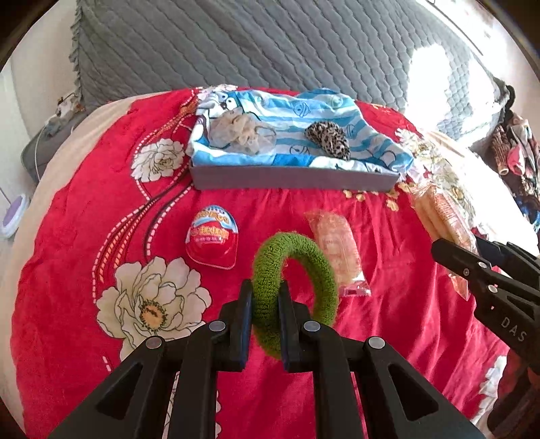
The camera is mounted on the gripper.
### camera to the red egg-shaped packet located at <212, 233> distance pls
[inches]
7.6 inches

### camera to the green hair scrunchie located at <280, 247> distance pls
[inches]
4.8 inches

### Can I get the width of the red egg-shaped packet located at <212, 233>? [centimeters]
5.0 centimeters

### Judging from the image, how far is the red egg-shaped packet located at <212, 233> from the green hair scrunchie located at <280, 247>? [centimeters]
9.2 centimeters

